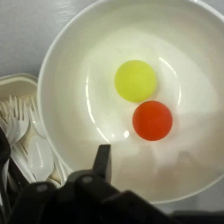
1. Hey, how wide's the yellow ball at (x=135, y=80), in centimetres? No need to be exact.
4 cm
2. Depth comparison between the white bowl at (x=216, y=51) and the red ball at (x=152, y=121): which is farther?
The red ball
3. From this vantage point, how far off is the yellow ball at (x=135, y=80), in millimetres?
256 mm
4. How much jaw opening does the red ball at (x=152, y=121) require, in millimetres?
42 mm
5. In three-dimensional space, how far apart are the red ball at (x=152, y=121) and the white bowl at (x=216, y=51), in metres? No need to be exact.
0.09 m
